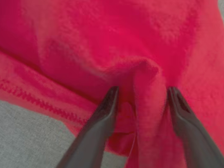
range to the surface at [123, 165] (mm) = 106
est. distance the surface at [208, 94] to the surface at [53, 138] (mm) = 112
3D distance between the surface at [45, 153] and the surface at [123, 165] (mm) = 54
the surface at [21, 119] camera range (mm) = 117
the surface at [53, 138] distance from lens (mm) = 113
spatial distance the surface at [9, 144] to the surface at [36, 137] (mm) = 19
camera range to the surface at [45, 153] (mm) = 113
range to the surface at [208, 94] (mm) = 97
